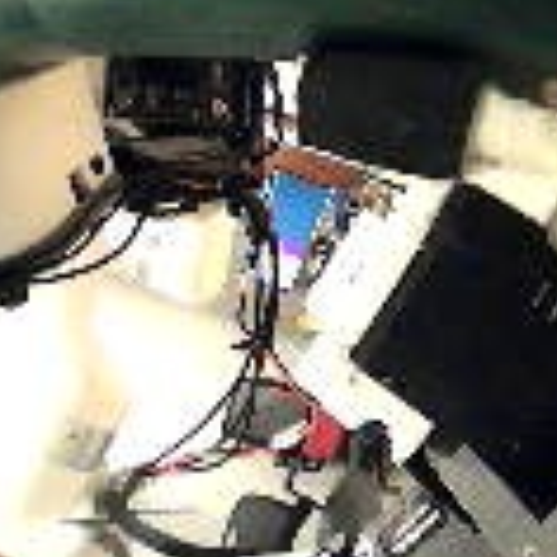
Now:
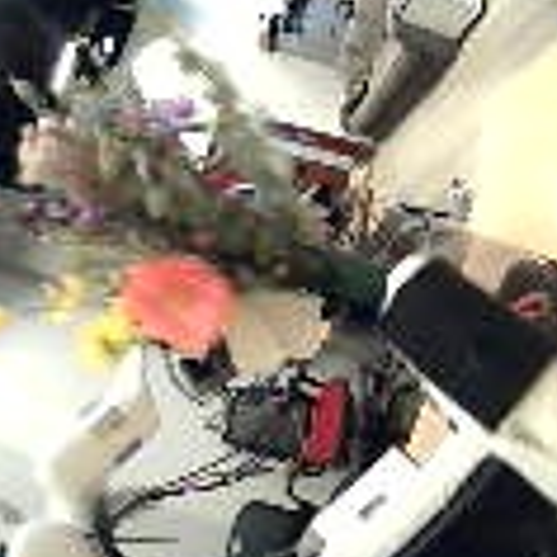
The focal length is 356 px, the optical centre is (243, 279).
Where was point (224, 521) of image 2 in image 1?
[218, 512]
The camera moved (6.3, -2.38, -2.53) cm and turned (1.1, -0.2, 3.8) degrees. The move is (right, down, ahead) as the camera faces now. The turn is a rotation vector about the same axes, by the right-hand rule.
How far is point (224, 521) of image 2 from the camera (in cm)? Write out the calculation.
Same point in image 1: (218, 512)
Lens distortion: too large to triangulate
Estimated depth ≈ 179.1 cm
